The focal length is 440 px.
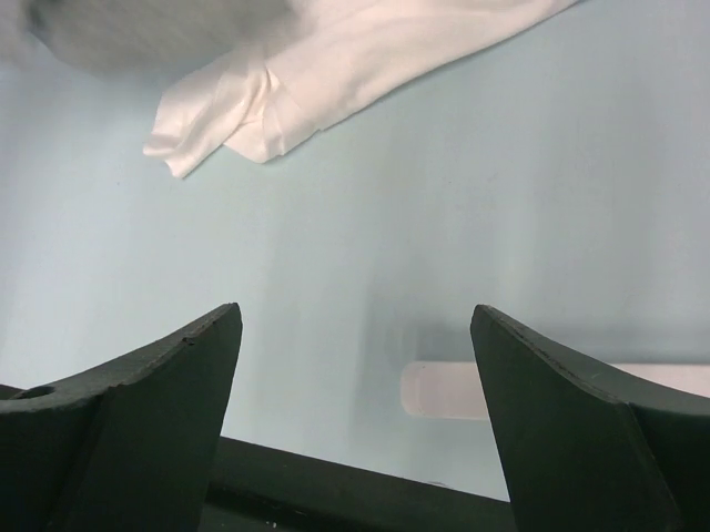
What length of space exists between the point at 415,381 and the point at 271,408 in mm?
100

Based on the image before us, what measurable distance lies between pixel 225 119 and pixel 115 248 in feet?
0.445

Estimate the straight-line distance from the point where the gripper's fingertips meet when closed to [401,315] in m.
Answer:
0.116

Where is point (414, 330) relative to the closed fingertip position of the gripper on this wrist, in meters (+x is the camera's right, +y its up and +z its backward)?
(0.033, -0.020, -0.108)

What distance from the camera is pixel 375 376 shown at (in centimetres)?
25.9

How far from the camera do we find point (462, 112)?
0.906ft

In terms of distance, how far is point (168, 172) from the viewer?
343 mm

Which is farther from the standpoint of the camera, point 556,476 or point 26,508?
point 556,476

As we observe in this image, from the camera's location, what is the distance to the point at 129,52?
1.275 feet

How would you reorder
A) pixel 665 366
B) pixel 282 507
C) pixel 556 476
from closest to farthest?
pixel 556 476, pixel 665 366, pixel 282 507

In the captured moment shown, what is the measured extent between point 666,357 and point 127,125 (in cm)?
42.1

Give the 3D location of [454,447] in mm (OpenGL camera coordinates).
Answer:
(52, -98, -238)

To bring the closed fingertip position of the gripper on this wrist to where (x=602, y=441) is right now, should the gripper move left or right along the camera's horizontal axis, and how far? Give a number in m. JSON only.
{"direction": "right", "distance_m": 0.042}

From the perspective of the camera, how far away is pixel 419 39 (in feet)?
0.934

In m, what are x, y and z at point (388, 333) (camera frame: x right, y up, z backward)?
(0.017, -0.039, -0.262)

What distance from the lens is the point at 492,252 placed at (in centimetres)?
25.3

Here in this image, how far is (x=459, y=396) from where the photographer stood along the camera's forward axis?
22.4 cm

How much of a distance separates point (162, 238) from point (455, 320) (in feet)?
0.747

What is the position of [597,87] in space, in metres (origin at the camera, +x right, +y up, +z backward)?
(0.140, 0.108, -0.253)

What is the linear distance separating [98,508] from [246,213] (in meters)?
0.255

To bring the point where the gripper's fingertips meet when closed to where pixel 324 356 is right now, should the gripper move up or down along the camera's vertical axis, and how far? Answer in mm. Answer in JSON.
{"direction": "down", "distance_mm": 38}

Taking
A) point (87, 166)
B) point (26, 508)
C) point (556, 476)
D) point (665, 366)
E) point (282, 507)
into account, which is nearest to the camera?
point (26, 508)

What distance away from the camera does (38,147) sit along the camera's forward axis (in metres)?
0.400

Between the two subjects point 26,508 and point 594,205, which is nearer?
point 26,508

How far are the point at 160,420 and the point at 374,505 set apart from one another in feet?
0.636

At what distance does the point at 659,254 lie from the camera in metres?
0.226

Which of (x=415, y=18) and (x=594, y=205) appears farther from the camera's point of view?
(x=415, y=18)
